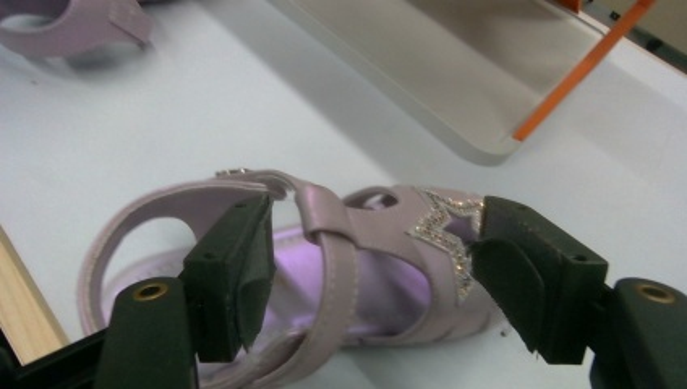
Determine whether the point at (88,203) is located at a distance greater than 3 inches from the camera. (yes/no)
yes

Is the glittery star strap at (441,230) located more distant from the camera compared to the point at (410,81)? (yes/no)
no

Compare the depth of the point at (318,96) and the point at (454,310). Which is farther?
I think the point at (318,96).

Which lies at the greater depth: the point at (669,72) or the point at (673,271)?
The point at (669,72) is farther.

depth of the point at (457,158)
I'd estimate 8.8 inches.

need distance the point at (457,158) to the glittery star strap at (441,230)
It's about 4.4 inches.

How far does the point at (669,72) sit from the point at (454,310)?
About 15.1 inches.

